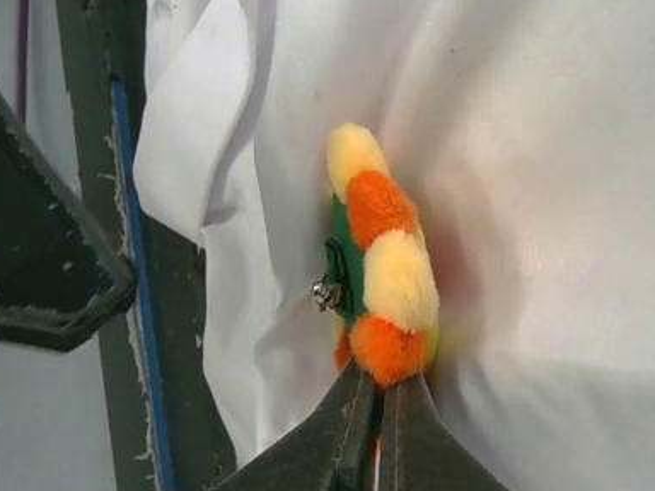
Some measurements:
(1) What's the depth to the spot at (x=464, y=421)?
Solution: 15 cm
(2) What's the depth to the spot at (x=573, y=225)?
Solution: 14 cm
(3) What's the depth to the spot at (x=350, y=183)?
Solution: 15 cm
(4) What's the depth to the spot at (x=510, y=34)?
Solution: 15 cm
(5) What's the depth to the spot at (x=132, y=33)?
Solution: 32 cm
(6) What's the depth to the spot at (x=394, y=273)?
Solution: 13 cm
